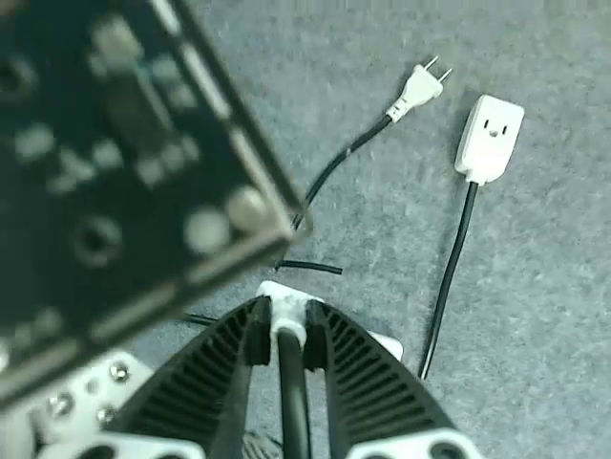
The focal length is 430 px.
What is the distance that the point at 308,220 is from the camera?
0.920 ft

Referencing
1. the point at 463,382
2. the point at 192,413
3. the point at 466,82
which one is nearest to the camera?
the point at 192,413

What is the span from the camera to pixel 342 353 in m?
0.105

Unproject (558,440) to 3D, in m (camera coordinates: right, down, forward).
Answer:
(0.145, 0.126, 0.259)

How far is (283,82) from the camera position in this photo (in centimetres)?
29.4

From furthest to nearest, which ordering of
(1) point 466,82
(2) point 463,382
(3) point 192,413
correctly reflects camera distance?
(1) point 466,82, (2) point 463,382, (3) point 192,413

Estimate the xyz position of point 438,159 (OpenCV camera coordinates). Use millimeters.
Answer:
(81, -47, 286)

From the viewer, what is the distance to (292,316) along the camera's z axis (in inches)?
5.03

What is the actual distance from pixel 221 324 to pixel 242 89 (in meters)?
0.219

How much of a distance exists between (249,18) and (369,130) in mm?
117

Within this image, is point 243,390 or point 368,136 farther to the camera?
point 368,136

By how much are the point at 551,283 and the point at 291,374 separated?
0.228 m

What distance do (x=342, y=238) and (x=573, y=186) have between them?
15.5 centimetres

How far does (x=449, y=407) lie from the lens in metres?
0.263

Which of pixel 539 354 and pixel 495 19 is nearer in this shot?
pixel 539 354

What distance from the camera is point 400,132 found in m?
0.289

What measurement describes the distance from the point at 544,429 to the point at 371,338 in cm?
21.7

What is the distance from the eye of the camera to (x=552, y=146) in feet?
0.940

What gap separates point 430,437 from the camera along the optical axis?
7.6cm

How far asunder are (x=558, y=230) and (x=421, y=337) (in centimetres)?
11.2

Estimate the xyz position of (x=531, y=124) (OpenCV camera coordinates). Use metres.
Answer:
(0.143, -0.070, 0.289)

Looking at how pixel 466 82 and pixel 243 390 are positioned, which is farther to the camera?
pixel 466 82

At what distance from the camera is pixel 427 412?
0.083 metres
